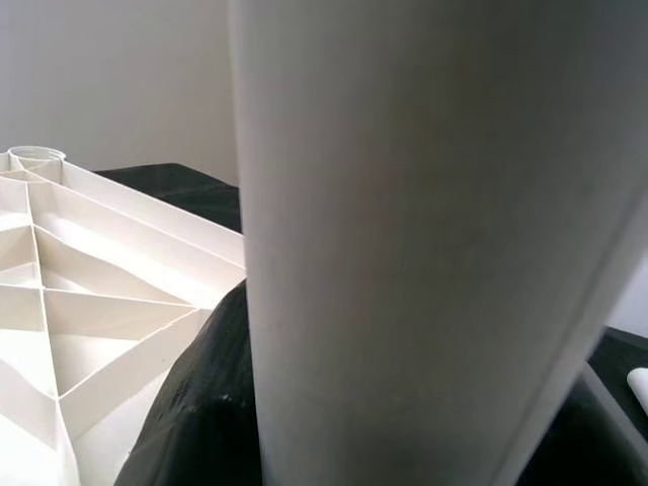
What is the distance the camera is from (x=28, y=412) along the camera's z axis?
186mm

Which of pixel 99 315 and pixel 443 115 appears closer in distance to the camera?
pixel 443 115

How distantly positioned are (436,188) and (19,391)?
8.96 inches

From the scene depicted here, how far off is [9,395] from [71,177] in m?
0.28

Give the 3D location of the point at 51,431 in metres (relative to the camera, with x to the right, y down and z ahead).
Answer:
(-0.123, 0.088, 0.184)

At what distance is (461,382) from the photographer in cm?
5.5

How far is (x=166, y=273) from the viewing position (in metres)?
0.32

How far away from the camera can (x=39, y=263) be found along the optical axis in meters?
0.29

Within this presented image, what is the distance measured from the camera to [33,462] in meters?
0.17

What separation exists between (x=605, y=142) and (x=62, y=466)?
0.22 meters

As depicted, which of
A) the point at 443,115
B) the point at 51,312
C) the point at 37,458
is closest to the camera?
the point at 443,115

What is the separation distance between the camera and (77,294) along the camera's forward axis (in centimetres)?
23.8

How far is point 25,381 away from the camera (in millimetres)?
193

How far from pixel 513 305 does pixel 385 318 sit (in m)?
0.02

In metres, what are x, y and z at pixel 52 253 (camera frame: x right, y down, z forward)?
(-0.196, 0.012, 0.294)

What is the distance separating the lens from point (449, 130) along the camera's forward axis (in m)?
0.04

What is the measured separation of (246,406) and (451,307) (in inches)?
1.29

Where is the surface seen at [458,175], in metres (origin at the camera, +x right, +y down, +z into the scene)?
(0.015, -0.007, 0.044)

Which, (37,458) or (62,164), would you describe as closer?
(37,458)

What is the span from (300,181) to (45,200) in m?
0.40

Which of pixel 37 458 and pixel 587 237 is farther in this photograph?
pixel 37 458

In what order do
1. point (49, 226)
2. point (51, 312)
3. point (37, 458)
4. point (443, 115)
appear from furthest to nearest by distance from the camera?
point (49, 226), point (51, 312), point (37, 458), point (443, 115)

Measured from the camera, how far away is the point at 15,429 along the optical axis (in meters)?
0.18
